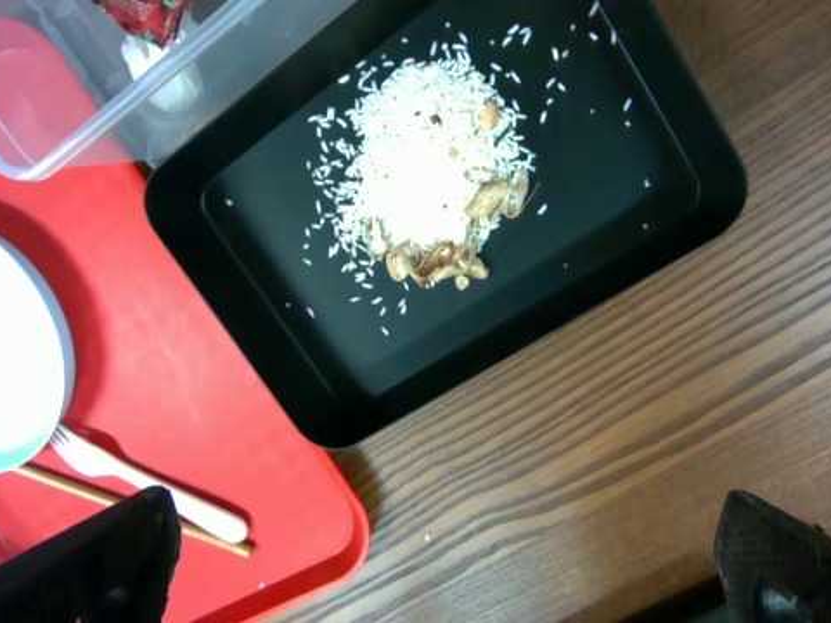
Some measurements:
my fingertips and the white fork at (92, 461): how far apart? approx. 391 mm
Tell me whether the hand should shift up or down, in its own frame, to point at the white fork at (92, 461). down
